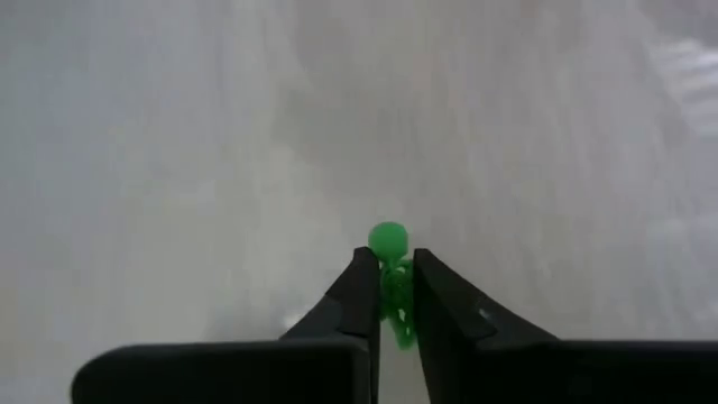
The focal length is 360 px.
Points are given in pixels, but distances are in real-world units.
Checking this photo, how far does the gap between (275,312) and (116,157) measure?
134 mm

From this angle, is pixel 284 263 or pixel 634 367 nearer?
pixel 634 367

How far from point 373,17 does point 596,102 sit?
0.14 metres

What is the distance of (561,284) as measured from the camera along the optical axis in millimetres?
169

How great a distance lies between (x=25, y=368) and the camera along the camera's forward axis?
169mm

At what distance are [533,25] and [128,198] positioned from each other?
10.34 inches

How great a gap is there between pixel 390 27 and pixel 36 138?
228mm

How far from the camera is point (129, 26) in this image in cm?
24.6

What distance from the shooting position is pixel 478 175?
192 millimetres

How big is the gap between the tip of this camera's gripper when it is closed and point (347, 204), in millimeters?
85

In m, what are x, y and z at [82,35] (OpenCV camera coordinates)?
(-0.192, -0.116, 0.246)

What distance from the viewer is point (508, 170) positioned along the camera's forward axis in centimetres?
19.2

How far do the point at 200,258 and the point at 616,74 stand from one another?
0.835 ft

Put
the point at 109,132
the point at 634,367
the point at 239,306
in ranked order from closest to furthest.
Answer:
the point at 634,367
the point at 239,306
the point at 109,132

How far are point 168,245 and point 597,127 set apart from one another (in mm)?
239

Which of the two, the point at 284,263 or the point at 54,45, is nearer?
the point at 284,263

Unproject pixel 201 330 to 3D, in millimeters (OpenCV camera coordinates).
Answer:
(-76, 60, 171)

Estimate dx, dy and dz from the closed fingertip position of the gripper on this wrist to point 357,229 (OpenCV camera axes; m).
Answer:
(-0.013, -0.007, 0.075)

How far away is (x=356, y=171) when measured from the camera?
197 mm

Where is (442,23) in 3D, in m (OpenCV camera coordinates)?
(0.051, -0.116, 0.231)

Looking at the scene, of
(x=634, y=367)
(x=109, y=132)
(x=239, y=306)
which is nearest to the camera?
(x=634, y=367)

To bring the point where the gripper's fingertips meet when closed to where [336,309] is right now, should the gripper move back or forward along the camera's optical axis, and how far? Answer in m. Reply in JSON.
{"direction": "back", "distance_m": 0.040}

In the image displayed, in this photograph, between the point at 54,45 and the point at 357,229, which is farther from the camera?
the point at 54,45

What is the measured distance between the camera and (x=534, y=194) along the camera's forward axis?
0.19 m

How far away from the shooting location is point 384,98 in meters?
0.21

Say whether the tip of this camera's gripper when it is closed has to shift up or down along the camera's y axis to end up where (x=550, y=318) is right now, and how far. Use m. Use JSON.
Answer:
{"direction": "down", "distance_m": 0.033}

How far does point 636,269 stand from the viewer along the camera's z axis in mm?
170
